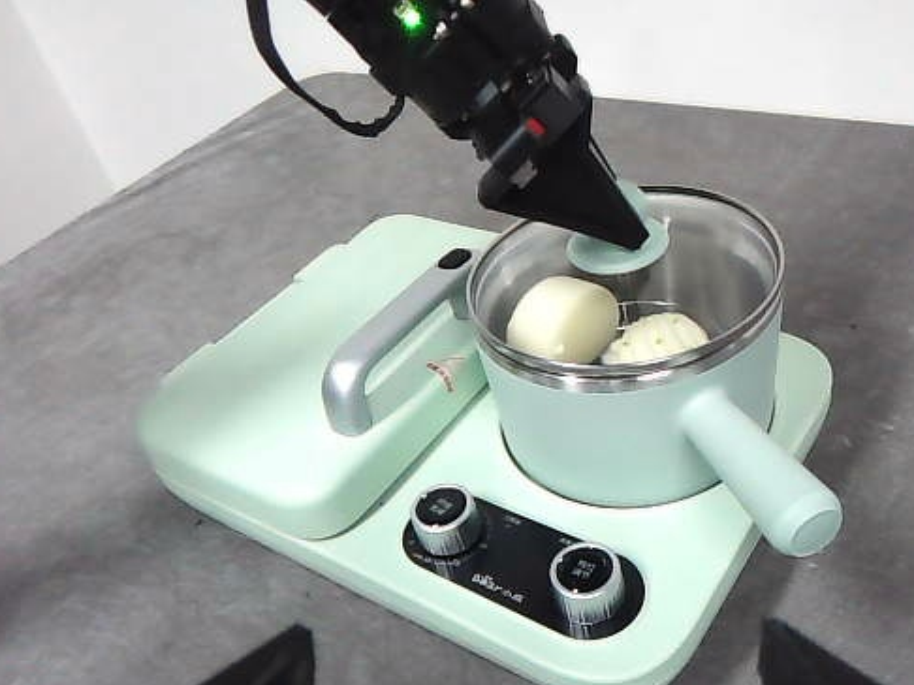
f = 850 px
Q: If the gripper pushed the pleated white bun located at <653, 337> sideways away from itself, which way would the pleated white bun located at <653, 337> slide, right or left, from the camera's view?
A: Right.
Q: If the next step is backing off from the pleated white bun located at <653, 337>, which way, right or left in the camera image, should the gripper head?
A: Left.
